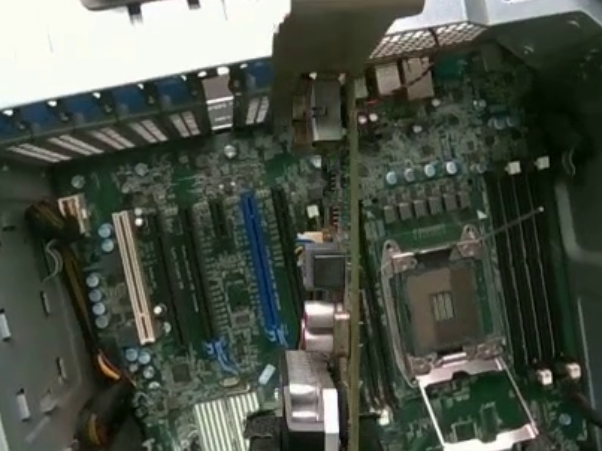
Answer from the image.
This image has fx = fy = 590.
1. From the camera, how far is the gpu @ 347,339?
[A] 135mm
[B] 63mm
A
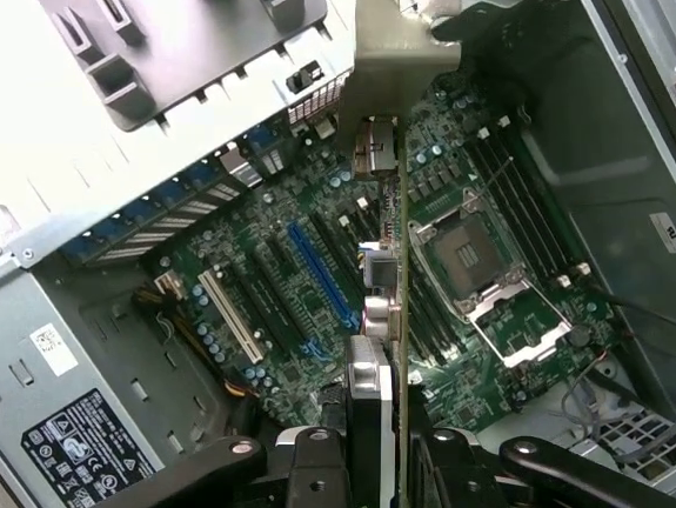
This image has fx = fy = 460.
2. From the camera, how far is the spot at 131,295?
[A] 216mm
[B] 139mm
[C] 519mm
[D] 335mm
D
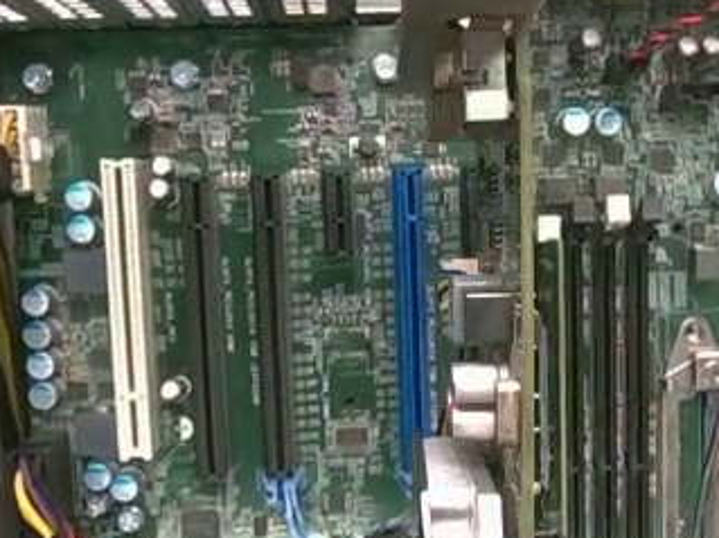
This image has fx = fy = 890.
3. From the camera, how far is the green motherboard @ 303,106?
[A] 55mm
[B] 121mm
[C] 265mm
C
